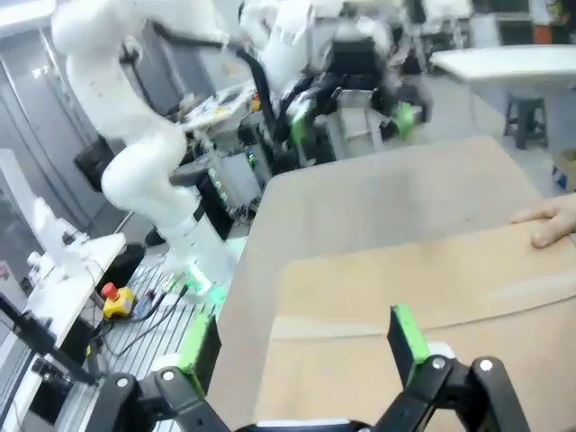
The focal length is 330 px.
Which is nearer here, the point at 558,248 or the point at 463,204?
the point at 558,248

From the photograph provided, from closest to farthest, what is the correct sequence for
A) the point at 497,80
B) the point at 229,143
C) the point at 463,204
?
the point at 463,204
the point at 497,80
the point at 229,143

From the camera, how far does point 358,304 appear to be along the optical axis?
0.313m

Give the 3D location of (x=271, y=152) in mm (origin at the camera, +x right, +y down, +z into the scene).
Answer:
(-119, -491, 2230)

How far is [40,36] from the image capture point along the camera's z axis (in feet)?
7.047

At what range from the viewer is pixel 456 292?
281 millimetres

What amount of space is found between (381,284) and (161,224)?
0.502 m

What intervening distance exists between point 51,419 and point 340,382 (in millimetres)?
738

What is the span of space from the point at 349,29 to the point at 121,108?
47.3cm

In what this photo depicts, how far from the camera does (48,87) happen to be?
7.688ft

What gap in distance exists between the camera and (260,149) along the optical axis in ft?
7.038

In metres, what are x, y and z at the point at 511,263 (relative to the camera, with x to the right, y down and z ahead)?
(0.230, 0.041, 0.278)

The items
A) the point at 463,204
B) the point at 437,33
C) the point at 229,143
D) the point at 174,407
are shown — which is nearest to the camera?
the point at 174,407

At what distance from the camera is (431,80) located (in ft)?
11.835

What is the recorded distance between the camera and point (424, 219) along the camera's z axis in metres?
0.531

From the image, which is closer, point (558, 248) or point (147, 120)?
point (558, 248)

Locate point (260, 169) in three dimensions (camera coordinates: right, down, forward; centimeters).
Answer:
(-19.5, -37.2, 224.5)

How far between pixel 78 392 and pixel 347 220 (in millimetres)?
745

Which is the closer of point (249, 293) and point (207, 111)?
point (249, 293)

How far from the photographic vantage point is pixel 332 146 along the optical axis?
2.098 m

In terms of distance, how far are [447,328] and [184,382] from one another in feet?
0.784

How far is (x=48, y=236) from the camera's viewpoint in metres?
0.904

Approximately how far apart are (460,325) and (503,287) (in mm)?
62
